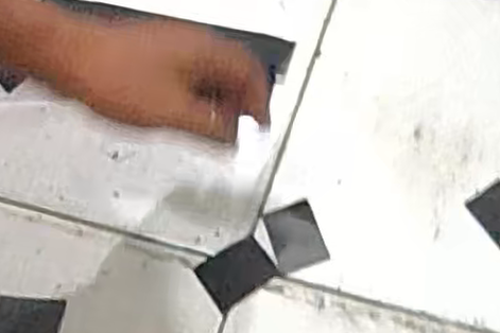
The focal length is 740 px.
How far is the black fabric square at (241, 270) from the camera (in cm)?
48.9
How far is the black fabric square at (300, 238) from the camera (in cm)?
49.8
